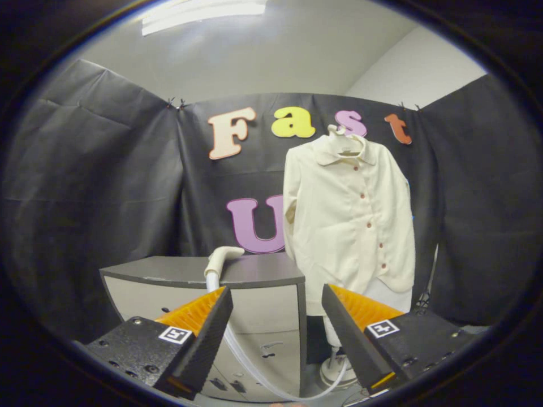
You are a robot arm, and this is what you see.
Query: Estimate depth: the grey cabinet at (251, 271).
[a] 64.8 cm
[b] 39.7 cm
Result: b
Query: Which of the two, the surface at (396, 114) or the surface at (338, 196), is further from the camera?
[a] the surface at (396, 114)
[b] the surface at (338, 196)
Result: a
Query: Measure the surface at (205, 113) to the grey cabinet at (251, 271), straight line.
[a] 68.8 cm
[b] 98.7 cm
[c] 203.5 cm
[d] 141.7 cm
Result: b
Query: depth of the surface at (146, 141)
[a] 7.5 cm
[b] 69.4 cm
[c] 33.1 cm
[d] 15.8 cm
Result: b
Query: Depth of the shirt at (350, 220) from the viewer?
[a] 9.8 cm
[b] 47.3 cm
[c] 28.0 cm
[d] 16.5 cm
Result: b
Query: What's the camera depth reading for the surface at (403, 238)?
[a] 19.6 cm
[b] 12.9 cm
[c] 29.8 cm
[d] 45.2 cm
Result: d
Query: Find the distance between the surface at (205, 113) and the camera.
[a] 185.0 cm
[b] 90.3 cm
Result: b
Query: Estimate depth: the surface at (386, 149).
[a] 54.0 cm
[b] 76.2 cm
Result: a
